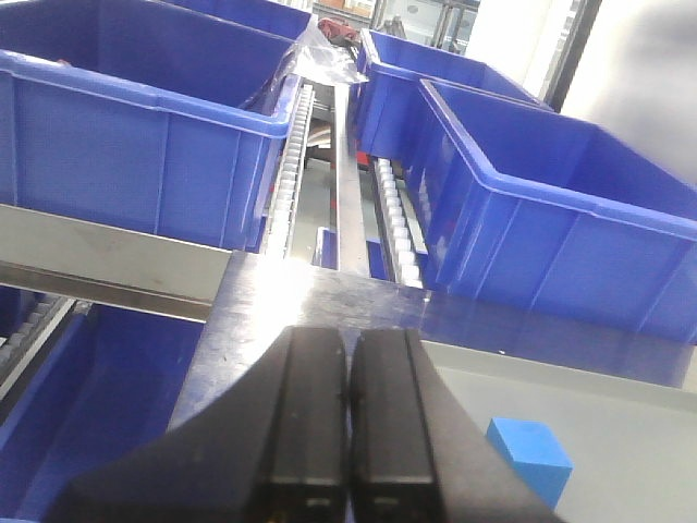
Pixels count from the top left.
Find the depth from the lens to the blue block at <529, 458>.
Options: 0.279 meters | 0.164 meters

0.279 meters

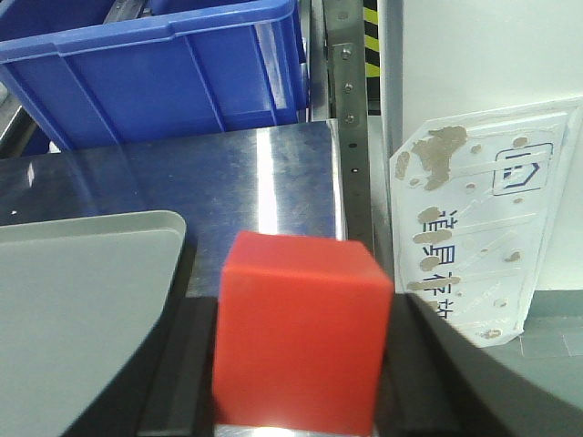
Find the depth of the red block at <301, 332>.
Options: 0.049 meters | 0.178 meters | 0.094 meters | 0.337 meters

0.094 meters

